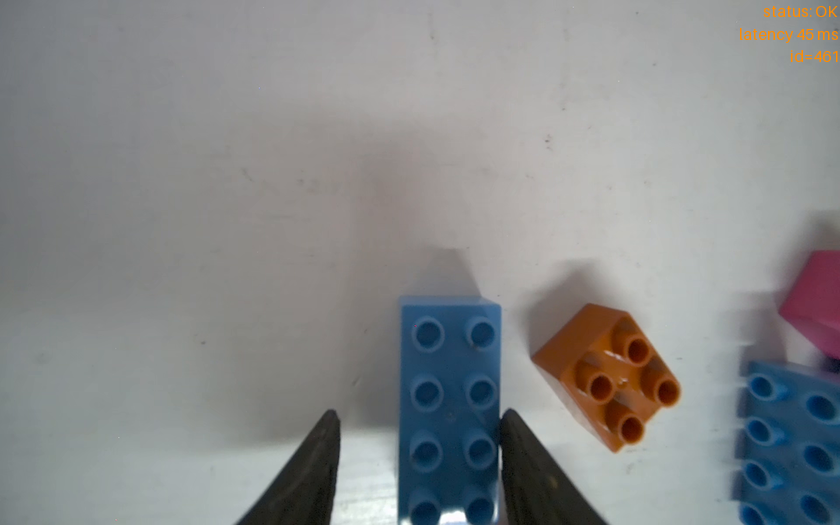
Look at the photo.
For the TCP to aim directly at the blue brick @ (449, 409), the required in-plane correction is 1.0 cm to the right and 0.9 cm up.
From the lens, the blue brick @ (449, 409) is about 8.9 cm away.
